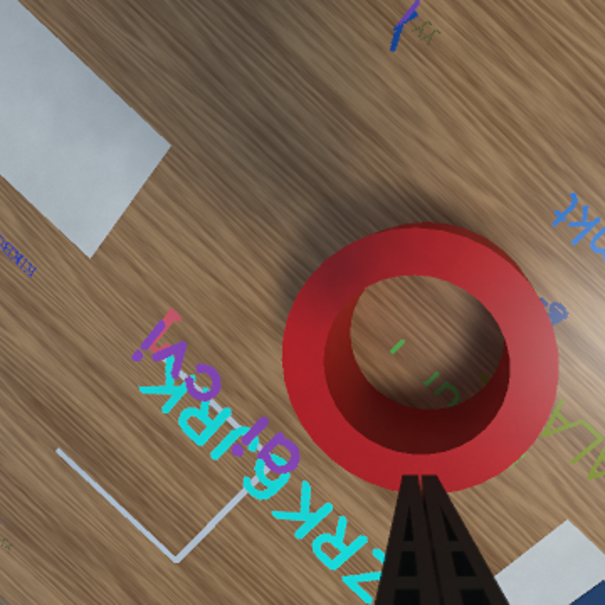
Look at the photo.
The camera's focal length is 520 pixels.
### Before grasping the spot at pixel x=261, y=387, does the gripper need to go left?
yep

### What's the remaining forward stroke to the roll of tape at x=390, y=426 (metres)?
0.12 metres

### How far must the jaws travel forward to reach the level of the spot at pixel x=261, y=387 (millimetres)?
155 millimetres

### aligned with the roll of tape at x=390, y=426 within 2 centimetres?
nope

